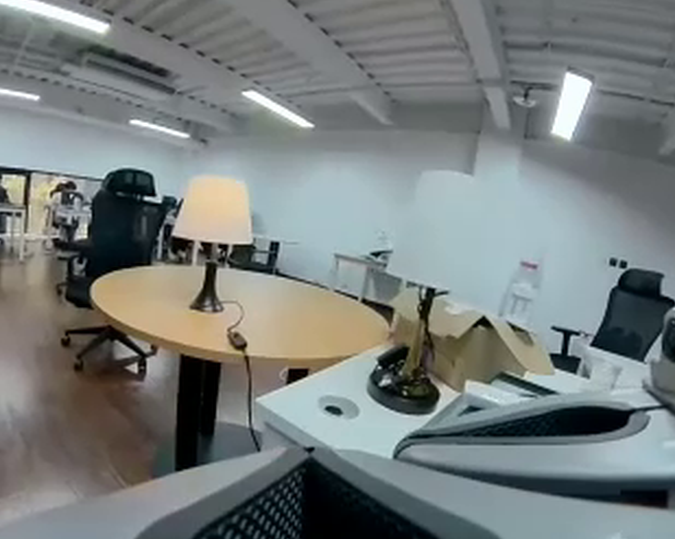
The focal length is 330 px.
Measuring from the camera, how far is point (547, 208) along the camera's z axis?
11.832ft

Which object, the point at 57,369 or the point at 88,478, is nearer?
the point at 88,478

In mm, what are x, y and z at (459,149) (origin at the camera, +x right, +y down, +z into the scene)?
(1647, -1609, 4210)

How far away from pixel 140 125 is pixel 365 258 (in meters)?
4.671

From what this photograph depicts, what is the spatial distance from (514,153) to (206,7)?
3.741m

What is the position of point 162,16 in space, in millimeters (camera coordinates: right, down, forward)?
(-1765, -2720, 2708)

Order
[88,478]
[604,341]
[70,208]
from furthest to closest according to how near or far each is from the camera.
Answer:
1. [70,208]
2. [604,341]
3. [88,478]

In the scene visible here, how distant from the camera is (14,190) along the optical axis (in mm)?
3893

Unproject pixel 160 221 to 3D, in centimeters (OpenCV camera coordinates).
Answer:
(-120.2, -34.1, 204.8)

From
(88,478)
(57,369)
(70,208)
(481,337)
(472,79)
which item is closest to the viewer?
(481,337)

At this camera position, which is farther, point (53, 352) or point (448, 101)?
point (448, 101)

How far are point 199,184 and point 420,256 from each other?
1.862ft

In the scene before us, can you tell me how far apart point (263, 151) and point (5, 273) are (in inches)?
177.16

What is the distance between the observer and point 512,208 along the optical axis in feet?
12.422

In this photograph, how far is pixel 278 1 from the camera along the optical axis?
2397 millimetres

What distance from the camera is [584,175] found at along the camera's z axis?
3.380 metres

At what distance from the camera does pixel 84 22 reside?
1794 millimetres

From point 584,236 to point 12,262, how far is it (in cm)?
706.9

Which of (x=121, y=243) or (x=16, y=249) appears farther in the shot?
(x=16, y=249)

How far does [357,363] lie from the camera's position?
680 millimetres

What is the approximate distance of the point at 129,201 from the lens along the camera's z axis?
6.422 ft

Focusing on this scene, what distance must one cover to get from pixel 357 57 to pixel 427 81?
0.892 m

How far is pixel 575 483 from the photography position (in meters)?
0.072
